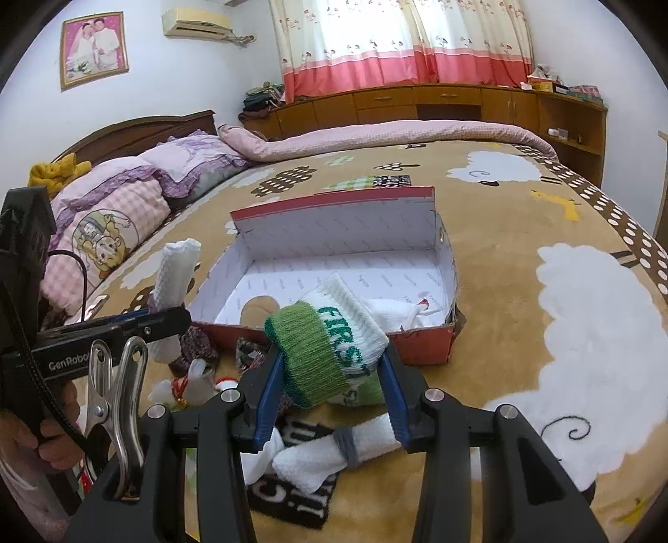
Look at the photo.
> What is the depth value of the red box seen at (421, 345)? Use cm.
18 centimetres
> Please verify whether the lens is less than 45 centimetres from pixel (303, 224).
yes
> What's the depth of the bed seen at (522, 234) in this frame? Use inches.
12 inches
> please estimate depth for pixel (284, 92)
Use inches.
81 inches
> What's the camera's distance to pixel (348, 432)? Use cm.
15 centimetres
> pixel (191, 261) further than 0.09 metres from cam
yes
